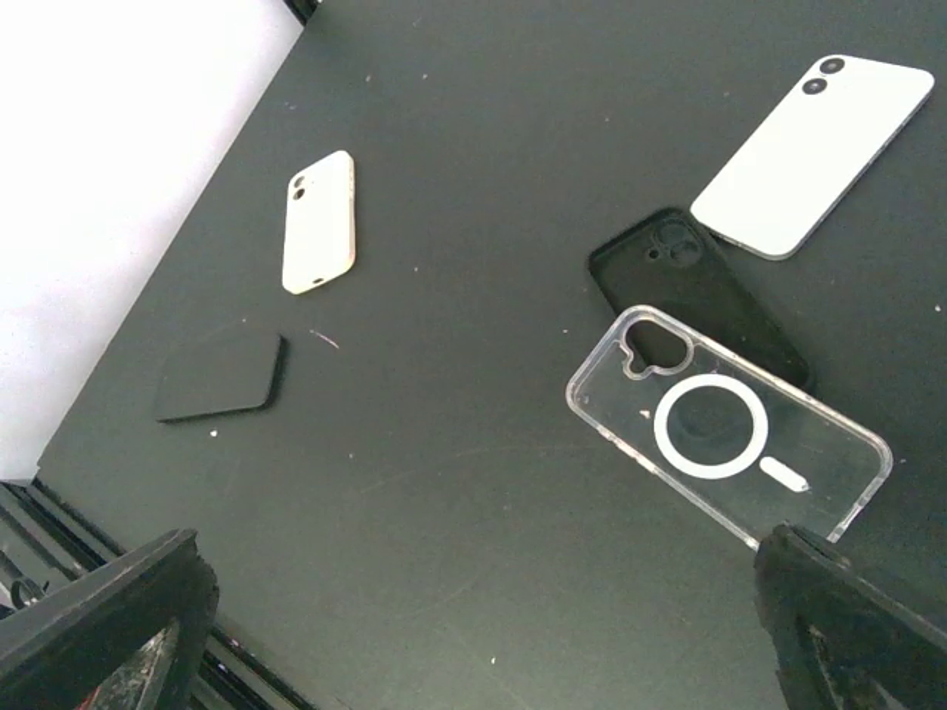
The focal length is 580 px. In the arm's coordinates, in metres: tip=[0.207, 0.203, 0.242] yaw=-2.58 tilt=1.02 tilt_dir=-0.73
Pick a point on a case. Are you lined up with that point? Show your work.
Case: at (742, 443)
Where the gripper would land, going straight down: (685, 635)
Error right in the picture ≈ 0.045 m
Error up in the picture ≈ 0.090 m
Picture right, in the arm's axes = (cos(yaw), sin(yaw)) = (cos(-2.58), sin(-2.58)) = (-0.846, -0.533)
Picture up, in the arm's axes = (-sin(yaw), cos(yaw)) = (0.533, -0.846)
Move = error right × picture right + error up × picture up = 0.045 × (-0.846, -0.533) + 0.090 × (0.533, -0.846) = (0.010, -0.100) m
Goal = tip + move = (0.207, 0.203) + (0.010, -0.100) = (0.217, 0.103) m
Length of the move = √(0.010² + (-0.100)²) = 0.100 m
Lined up (within 0.02 m)? 0.100 ≥ 0.02, so no
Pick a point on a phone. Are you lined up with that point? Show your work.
Phone: at (850, 104)
Where the gripper would land, going straight down: (685, 635)
Error right in the picture ≈ 0.149 m
Error up in the picture ≈ 0.290 m
Picture right, in the arm's axes = (cos(yaw), sin(yaw)) = (cos(-2.58), sin(-2.58)) = (-0.846, -0.533)
Picture up, in the arm's axes = (-sin(yaw), cos(yaw)) = (0.533, -0.846)
Move = error right × picture right + error up × picture up = 0.149 × (-0.846, -0.533) + 0.290 × (0.533, -0.846) = (0.029, -0.325) m
Goal = tip + move = (0.207, 0.203) + (0.029, -0.325) = (0.236, -0.122) m
Length of the move = √(0.029² + (-0.325)²) = 0.326 m
Lined up (within 0.02 m)? 0.326 ≥ 0.02, so no
